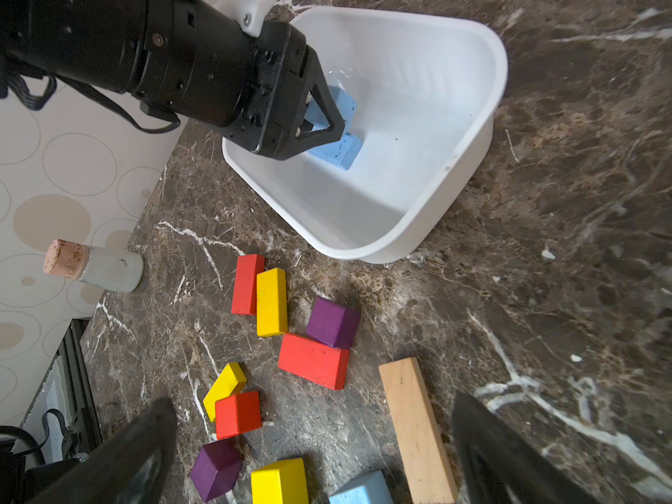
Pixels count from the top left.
1. State the up/down offset of the blue cube located at (360, 485) from the gripper's pointing line in the gripper's frame. Give it in inches. Number only. Positive means down.
+4.4
2. Report fingertip-to-tan plank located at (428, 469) range. Give it in inches. Number only.
4.9
3. For alignment with the purple cube located at (218, 466), how should the TCP move across and up or down in its own frame (inches)? Number only. Count right and down as positive.
(-3.3, +7.0)
4. how far sideways is the blue cube located at (360, 485) from the tool tip
Give it in inches. Number only. Count right as positive.
+1.1
5. How far ahead of the fingertips, in the direction they point, is the blue cube located at (360, 485) (inches)? Number only.
1.3
